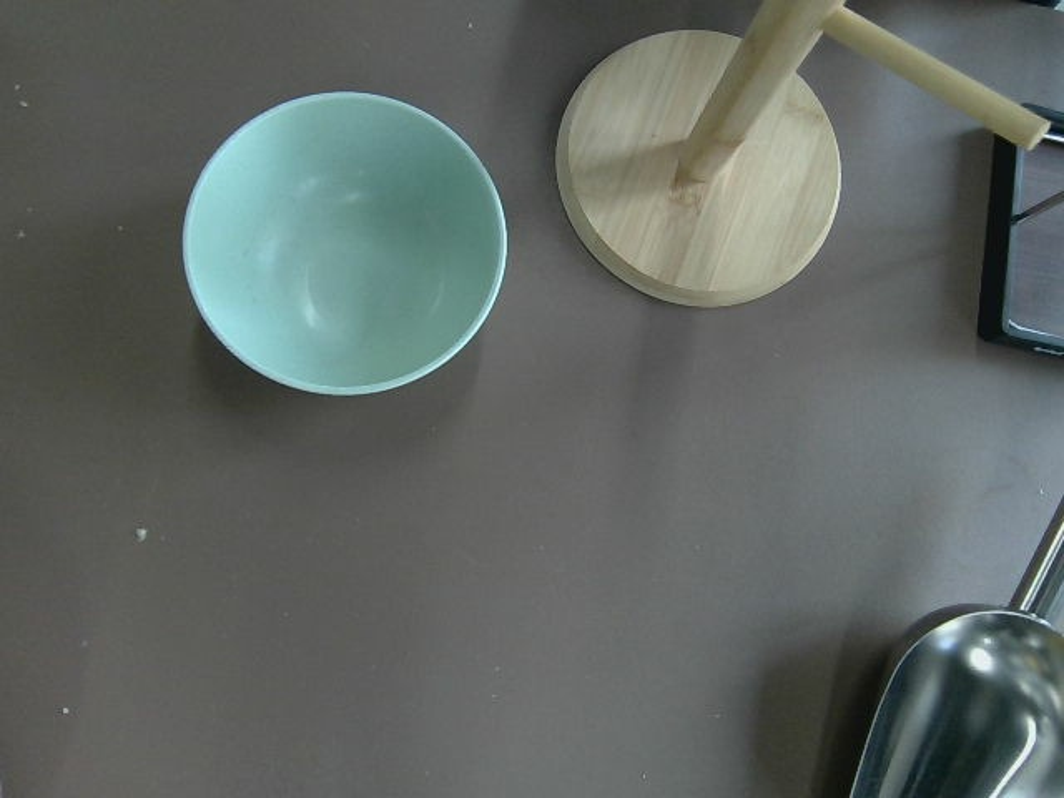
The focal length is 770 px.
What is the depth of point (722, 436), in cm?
38.5
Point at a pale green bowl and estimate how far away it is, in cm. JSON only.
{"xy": [344, 225], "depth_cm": 37.4}
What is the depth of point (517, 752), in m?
0.350
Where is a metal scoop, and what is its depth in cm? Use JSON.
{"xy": [970, 714], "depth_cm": 34.9}
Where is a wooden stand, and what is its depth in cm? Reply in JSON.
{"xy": [695, 158], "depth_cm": 37.7}
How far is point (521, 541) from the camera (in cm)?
36.7
